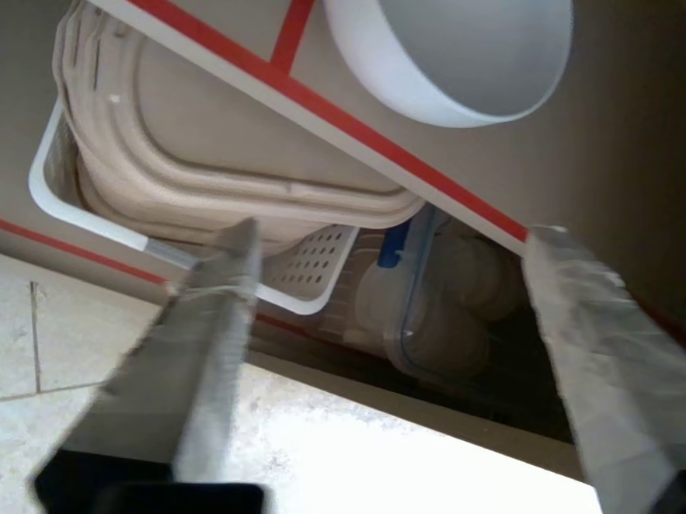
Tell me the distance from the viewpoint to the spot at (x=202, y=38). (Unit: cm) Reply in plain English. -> From the viewpoint of this photo, the spot at (x=202, y=38) is 19.5 centimeters away.
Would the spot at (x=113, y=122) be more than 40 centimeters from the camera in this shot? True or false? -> false
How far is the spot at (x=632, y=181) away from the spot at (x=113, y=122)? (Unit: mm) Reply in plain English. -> The actual distance between the spot at (x=632, y=181) and the spot at (x=113, y=122) is close to 350 millimeters.
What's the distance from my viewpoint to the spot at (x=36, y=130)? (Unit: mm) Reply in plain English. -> The spot at (x=36, y=130) sits 517 millimeters from the camera.
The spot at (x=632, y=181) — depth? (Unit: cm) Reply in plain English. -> The distance between the lens and the spot at (x=632, y=181) is 36.7 centimeters.
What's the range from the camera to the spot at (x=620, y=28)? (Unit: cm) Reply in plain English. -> The spot at (x=620, y=28) sits 35.8 centimeters from the camera.
